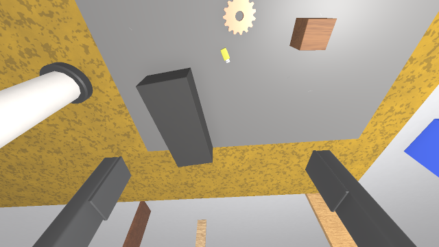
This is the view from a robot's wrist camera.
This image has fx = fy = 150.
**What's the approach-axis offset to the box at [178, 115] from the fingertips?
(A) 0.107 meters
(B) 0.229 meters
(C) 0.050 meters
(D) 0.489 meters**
(B) 0.229 meters

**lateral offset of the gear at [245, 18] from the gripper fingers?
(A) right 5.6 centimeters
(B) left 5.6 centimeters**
(A) right 5.6 centimeters

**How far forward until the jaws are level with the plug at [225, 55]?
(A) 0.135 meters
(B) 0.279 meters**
(B) 0.279 meters

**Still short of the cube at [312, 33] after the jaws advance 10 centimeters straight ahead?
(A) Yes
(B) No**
(A) Yes

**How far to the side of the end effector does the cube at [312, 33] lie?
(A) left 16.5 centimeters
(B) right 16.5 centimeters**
(B) right 16.5 centimeters

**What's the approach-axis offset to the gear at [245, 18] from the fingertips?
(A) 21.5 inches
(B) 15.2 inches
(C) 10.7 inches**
(C) 10.7 inches

